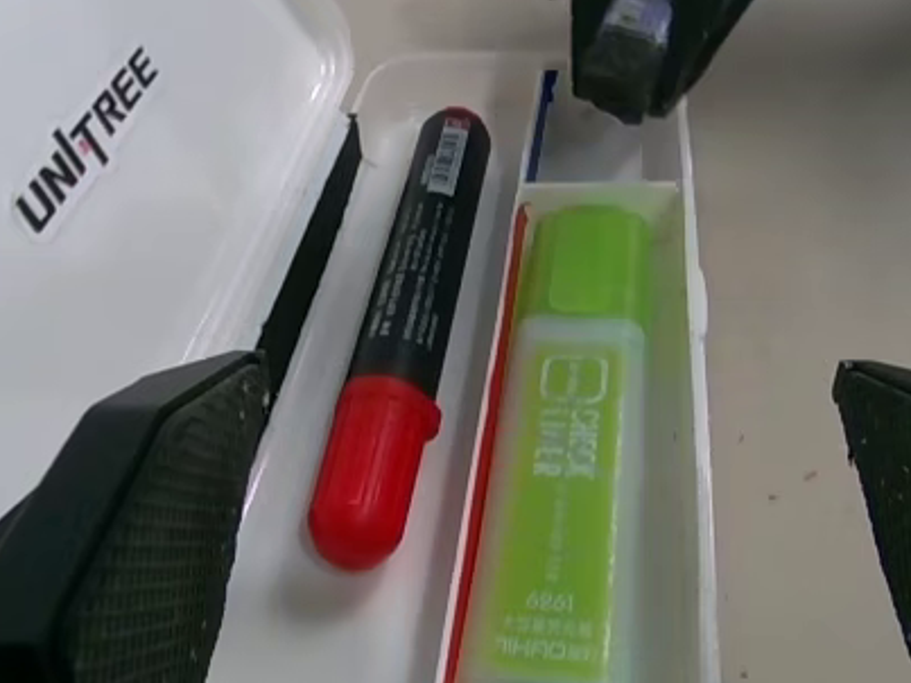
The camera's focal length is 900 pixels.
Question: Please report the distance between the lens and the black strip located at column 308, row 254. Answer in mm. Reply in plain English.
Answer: It's roughly 207 millimetres from the lens.

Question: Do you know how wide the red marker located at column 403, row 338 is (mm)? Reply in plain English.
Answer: Probably around 17 millimetres.

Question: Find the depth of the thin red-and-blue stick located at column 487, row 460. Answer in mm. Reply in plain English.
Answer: 160 millimetres or so.

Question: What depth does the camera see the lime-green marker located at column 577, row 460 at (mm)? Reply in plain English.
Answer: Roughly 150 millimetres from the viewpoint.

